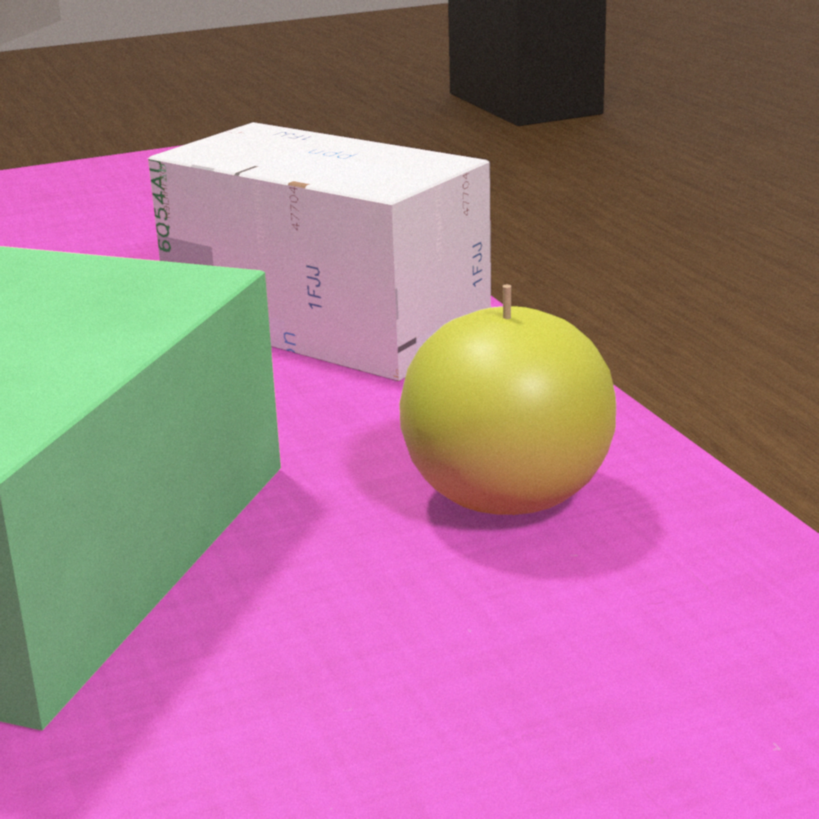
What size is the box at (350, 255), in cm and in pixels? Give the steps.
Real span ~ 14.0 cm
Edges: (156, 224), (490, 278)
Span in pixels = sqrt((490 - 156)**2 + (278 - 224)**2) = 338 px
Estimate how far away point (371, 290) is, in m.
0.53
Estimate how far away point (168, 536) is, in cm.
40.9
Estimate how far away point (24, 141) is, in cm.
364.1
